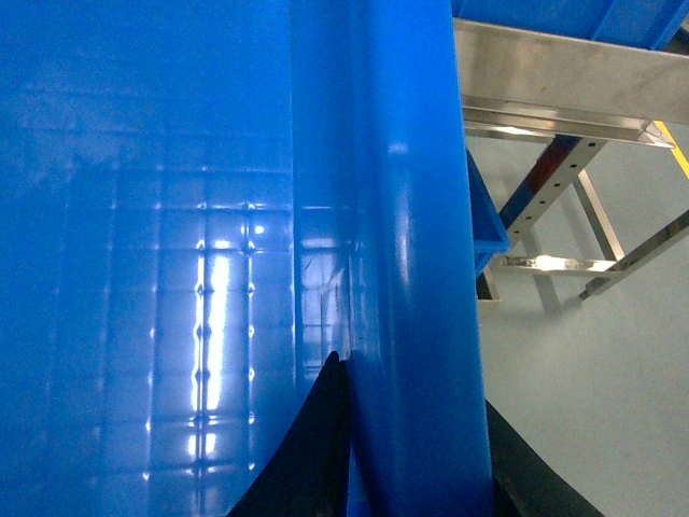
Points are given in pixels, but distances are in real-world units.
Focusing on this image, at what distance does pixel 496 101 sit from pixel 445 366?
1.406 ft

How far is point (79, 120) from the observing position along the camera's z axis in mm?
225

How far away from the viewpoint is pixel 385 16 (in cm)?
7.1

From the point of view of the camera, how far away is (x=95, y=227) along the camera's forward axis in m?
0.21

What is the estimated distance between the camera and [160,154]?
224mm

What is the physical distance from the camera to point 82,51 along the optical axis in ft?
0.78

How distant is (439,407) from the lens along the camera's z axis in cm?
6.4

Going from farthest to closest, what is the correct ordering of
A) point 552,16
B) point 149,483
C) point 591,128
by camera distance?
1. point 591,128
2. point 552,16
3. point 149,483

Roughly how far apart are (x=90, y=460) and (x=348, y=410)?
16.7 centimetres

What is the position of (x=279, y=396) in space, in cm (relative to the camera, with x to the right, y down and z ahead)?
(-3.5, 6.2, 20.6)

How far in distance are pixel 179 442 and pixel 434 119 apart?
0.18m

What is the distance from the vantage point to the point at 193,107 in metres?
0.23

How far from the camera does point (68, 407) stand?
19.2 centimetres

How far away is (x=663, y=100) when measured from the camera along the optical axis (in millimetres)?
433

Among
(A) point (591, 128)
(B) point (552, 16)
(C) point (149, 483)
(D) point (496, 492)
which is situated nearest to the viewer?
(D) point (496, 492)

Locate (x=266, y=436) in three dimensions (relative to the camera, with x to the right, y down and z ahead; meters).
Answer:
(-0.040, 0.078, 0.198)

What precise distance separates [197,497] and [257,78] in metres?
0.22

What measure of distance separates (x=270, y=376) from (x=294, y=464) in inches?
5.90

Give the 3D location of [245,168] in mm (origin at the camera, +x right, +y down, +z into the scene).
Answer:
(-57, -53, 233)

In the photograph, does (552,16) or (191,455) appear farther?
(552,16)

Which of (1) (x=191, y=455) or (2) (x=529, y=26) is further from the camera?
(2) (x=529, y=26)

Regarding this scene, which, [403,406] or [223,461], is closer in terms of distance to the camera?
[403,406]
